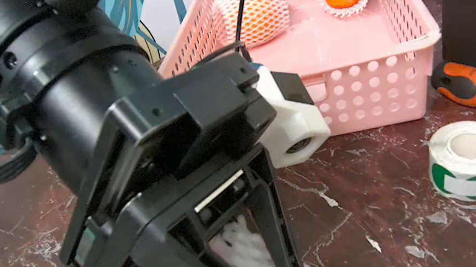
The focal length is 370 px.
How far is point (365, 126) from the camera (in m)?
0.341
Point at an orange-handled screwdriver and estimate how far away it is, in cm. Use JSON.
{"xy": [464, 84], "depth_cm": 32.2}
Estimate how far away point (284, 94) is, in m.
0.202
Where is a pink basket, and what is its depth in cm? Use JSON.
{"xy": [362, 59], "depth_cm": 28.5}
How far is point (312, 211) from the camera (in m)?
0.299
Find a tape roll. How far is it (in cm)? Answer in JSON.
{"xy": [471, 149], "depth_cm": 27.0}
